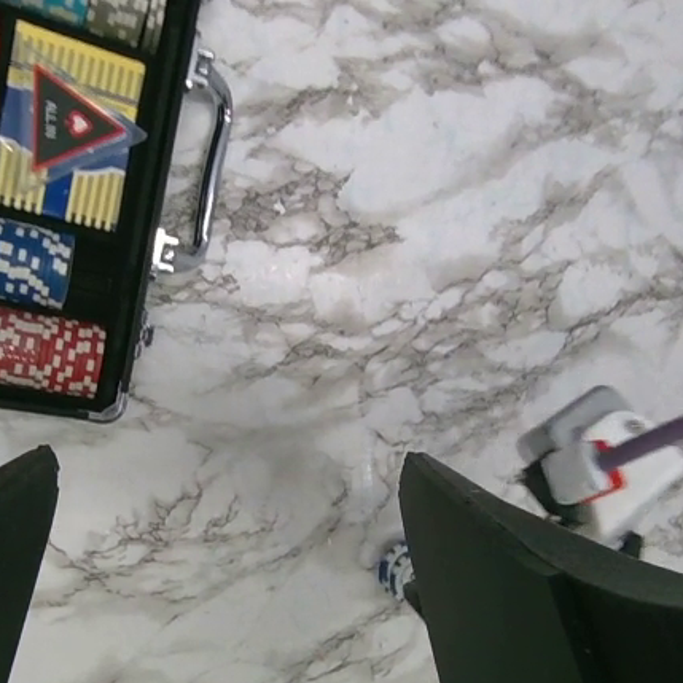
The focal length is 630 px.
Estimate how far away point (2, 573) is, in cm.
11.7
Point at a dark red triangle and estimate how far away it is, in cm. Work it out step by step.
Location: (75, 126)
Edge pixels: (34, 117), (115, 117)
Apparent size = 115 - 34 = 81 px
Actual size: about 4.0 cm
Distance from the camera = focal length * actual size / apparent size = 630 * 4.0 / 81 = 31.1 cm
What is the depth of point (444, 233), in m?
0.437
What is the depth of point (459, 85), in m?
0.429
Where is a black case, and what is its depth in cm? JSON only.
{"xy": [113, 271], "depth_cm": 33.7}
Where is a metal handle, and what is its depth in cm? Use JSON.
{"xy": [174, 258], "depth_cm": 34.2}
